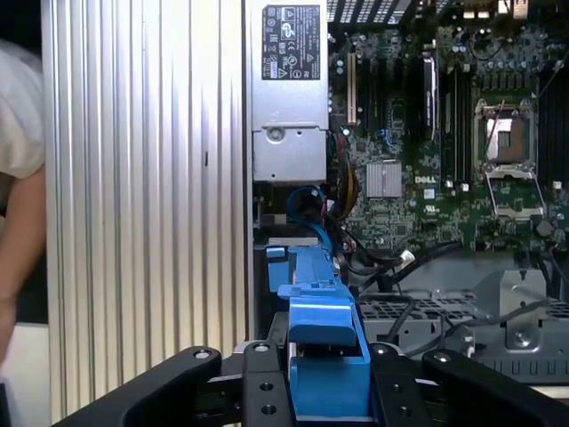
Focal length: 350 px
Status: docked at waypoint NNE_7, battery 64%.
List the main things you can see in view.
Ridged metal panel, power supply, green circuit board, cables, blue plastic part, gripper, part of a person
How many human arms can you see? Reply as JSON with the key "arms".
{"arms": 1}
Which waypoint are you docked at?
NNE_7
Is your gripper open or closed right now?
Closed on a blue part
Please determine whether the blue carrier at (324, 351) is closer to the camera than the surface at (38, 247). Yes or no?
Yes.
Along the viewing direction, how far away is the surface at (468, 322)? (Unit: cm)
33.8 centimeters.
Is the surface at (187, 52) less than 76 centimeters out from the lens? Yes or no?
Yes.
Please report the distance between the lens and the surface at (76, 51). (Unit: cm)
46.4 centimeters.
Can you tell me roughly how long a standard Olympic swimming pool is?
An Olympic swimming pool is 50 metres long.
